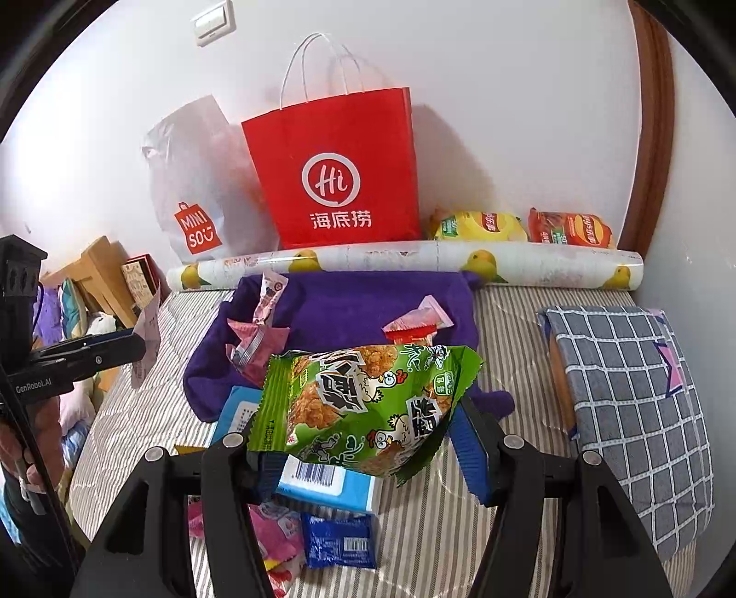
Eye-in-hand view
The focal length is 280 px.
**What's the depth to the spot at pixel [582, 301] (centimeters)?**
Close to 34.9 cm.

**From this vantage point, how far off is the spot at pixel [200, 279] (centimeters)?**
Looks like 45.0 cm.

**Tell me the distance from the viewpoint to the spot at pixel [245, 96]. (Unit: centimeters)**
It's roughly 36.4 cm from the lens.

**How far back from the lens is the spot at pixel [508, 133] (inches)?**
14.5 in.

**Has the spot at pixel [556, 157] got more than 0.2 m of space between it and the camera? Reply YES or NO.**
YES.

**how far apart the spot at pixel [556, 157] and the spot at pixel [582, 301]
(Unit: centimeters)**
The distance is about 26.4 cm.

